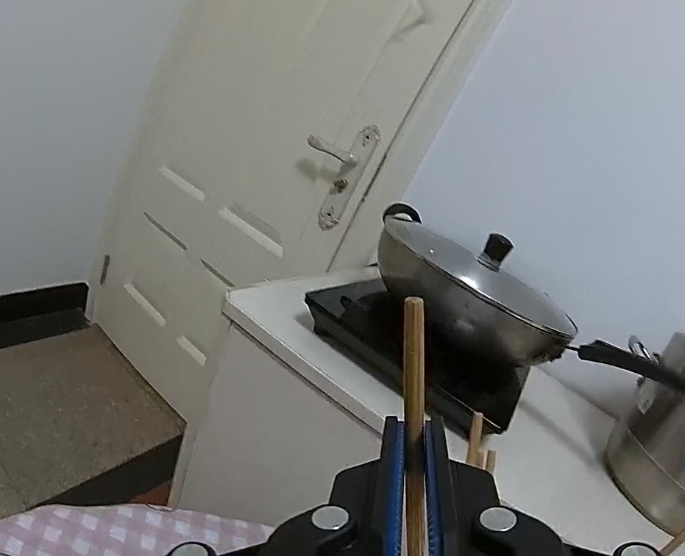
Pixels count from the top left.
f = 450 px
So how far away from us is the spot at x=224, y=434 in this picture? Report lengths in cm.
56.0
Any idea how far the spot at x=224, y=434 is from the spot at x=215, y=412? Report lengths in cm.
3.0
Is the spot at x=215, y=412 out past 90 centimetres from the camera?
no
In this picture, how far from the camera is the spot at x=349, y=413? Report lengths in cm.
46.7
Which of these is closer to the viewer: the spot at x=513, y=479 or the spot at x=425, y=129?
spot at x=513, y=479
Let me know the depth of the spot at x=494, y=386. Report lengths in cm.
53.9
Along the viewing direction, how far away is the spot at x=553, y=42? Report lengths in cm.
76.1
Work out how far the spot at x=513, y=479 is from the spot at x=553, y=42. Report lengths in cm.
81.2
